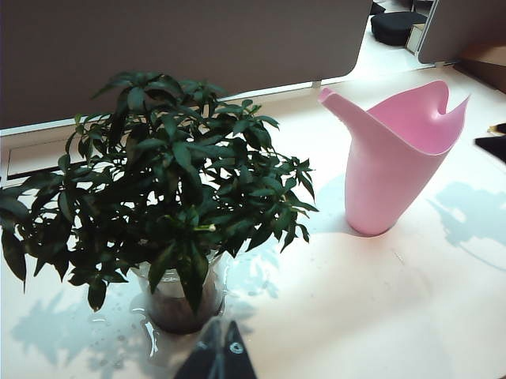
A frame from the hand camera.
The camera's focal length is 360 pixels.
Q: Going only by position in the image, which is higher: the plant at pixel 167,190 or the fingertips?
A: the plant at pixel 167,190
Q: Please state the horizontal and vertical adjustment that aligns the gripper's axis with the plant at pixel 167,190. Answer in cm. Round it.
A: 5 centimeters to the left, 3 centimeters down
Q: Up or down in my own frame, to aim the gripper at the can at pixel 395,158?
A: down
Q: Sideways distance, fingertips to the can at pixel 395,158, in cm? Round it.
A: 17 centimeters to the right
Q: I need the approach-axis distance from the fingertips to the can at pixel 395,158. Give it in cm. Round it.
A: 34 centimeters
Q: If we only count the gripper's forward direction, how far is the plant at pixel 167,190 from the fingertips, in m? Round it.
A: 0.13 meters
